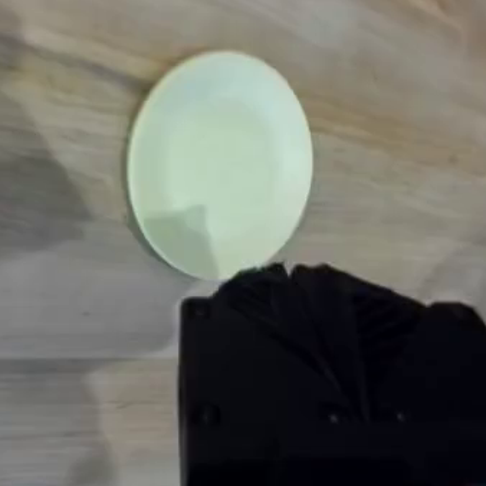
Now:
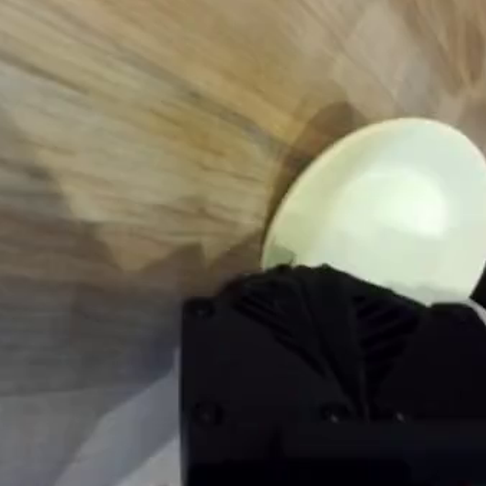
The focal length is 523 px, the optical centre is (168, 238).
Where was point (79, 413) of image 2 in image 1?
out of view
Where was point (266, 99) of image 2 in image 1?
[117, 51]
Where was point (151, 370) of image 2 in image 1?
[36, 254]
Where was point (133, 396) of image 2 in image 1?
[21, 271]
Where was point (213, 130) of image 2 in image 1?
[61, 76]
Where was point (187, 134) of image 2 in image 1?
[34, 80]
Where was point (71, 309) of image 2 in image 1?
out of view
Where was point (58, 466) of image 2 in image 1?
out of view
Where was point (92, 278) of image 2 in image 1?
out of view
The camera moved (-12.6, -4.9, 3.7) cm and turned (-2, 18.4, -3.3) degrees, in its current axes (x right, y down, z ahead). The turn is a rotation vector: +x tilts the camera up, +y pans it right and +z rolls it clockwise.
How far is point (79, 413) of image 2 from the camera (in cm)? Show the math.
Match in image 1: out of view, so can't triangulate
Depth by eye ≈ 15.0 cm
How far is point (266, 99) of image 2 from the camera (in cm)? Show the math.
Match in image 1: (117, 51)
Lens distortion: small
Without the rotation = (117, 51) rotated by (2, -18.4, 3.3) degrees = (-53, 5)
Parallax in x = -53 − 266 = -319 px
Pixels from centre = -53 − 168 = -221 px
Depth = (focal length × move right − pixels from centre × move ahead) / parallax = (523 × (-12.6) − (-221) × 3.7) / (-319) = (-6589.8 − (-817.7)) / (-319) = -5772.1 / (-319) = 18.1 cm
